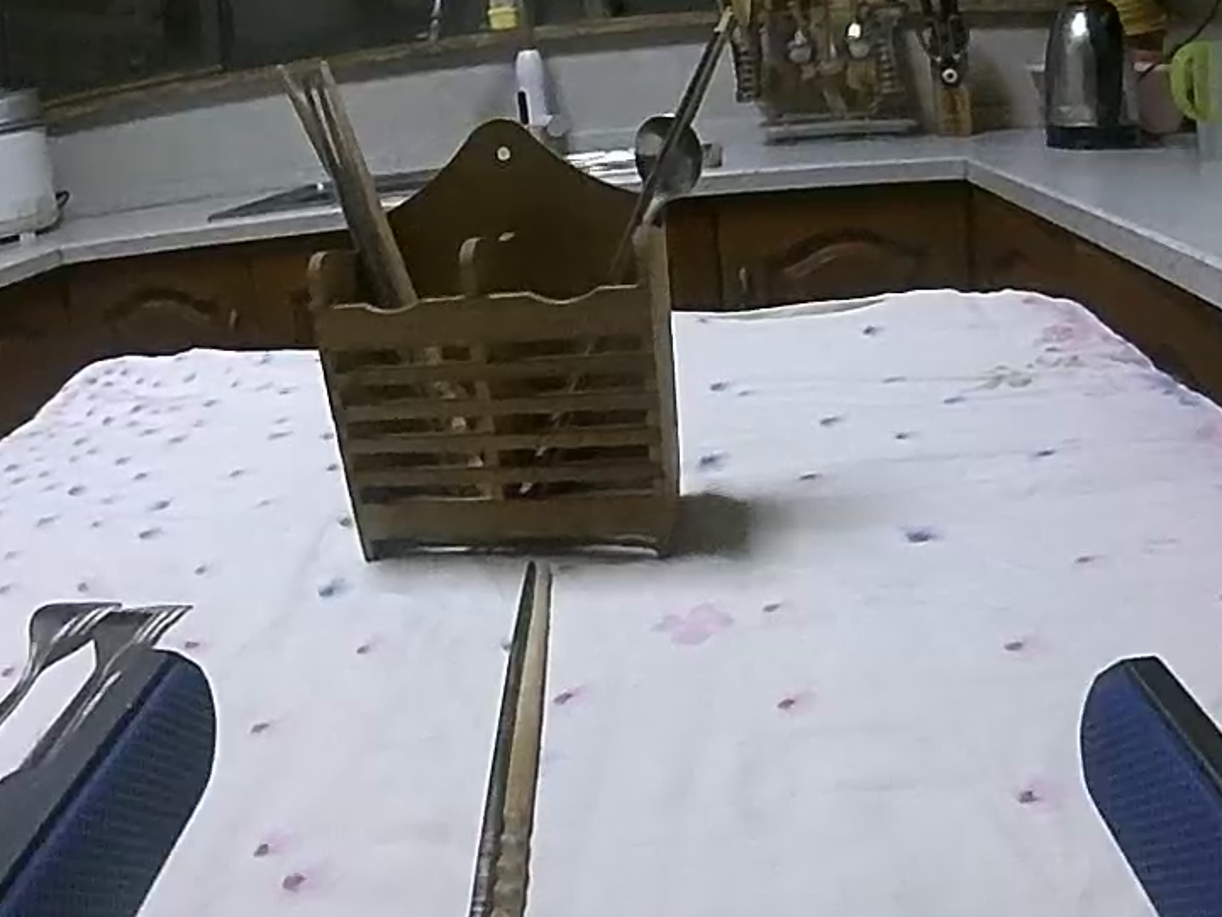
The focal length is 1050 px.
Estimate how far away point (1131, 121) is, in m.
1.39
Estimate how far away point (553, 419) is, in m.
0.43
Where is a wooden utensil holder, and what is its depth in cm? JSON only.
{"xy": [511, 407], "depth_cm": 43.4}
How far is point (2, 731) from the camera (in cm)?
32.0
